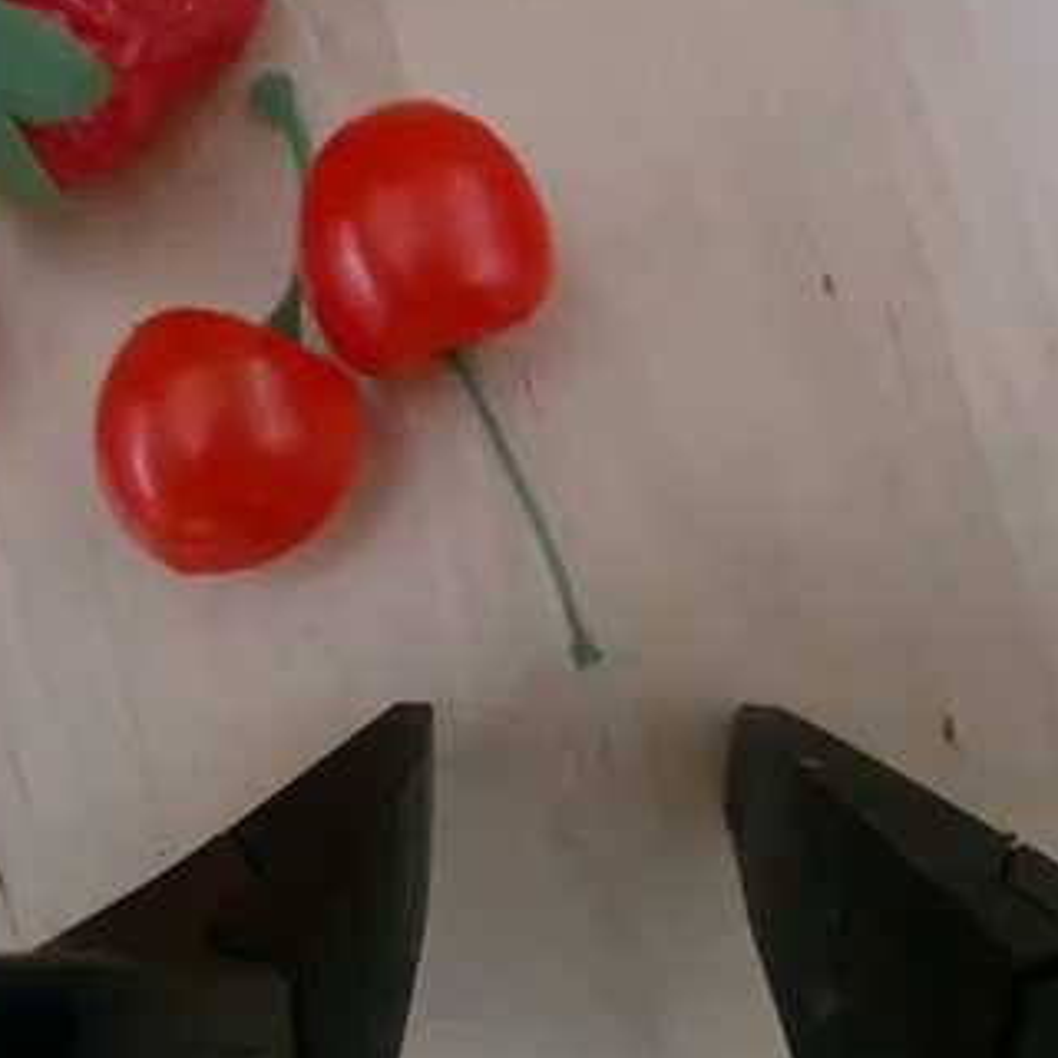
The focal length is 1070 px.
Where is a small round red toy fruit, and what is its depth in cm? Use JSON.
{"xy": [428, 256], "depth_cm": 9.4}
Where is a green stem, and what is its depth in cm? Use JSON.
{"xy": [590, 652], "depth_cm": 11.0}
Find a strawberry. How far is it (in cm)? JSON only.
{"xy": [54, 51], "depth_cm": 9.4}
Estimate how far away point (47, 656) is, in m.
0.116
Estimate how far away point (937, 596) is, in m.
0.106
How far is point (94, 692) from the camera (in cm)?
11.6
